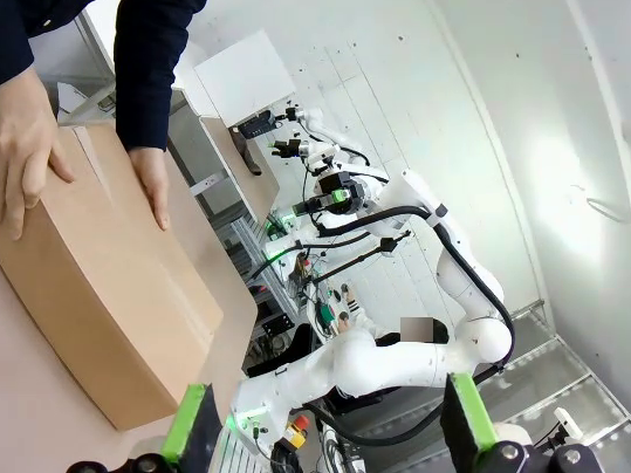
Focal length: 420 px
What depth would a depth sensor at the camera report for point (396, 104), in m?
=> Roughly 3.14 meters
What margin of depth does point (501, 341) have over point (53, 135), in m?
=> Roughly 0.47 meters
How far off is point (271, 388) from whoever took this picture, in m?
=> Roughly 0.98 meters
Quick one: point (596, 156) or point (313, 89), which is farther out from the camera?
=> Point (313, 89)
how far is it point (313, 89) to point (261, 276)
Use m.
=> Roughly 1.71 meters
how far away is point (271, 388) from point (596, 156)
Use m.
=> Roughly 2.47 meters
